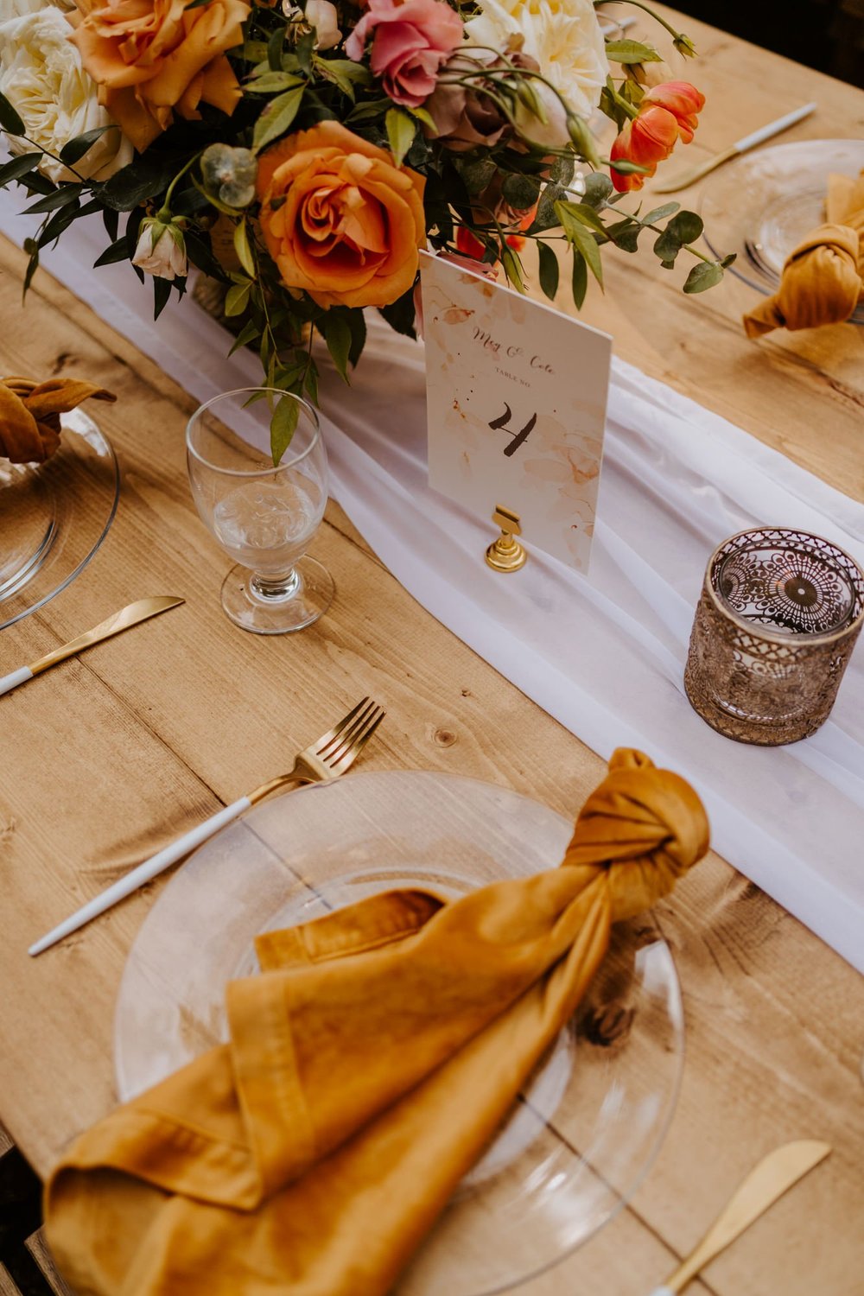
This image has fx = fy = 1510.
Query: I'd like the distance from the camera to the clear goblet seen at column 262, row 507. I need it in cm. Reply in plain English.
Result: From the viewpoint of this photo, the clear goblet seen at column 262, row 507 is 79.7 centimeters away.
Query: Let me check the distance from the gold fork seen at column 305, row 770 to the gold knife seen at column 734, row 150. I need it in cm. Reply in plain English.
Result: The segment joining the gold fork seen at column 305, row 770 and the gold knife seen at column 734, row 150 has a length of 58.9 centimeters.
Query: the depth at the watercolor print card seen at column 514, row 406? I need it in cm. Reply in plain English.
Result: The distance between the lens and the watercolor print card seen at column 514, row 406 is 76.3 centimeters.
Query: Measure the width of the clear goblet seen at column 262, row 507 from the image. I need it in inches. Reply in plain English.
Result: The estimated width of the clear goblet seen at column 262, row 507 is 2.6 inches.
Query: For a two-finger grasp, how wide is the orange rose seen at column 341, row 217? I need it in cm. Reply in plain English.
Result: The real width of the orange rose seen at column 341, row 217 is roughly 9.1 centimeters.
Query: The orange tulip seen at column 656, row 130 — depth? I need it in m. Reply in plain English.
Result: Looking through the camera, the orange tulip seen at column 656, row 130 is about 0.783 meters away.
